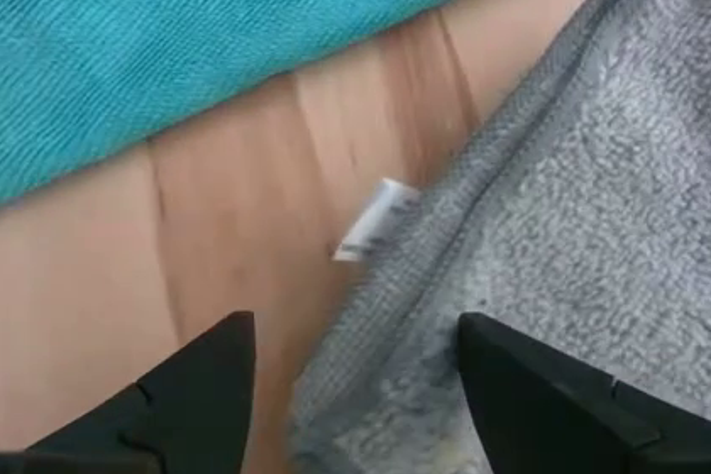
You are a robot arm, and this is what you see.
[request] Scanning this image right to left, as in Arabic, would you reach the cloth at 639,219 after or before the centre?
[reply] Before.
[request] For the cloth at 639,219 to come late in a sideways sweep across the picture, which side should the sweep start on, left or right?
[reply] Left.
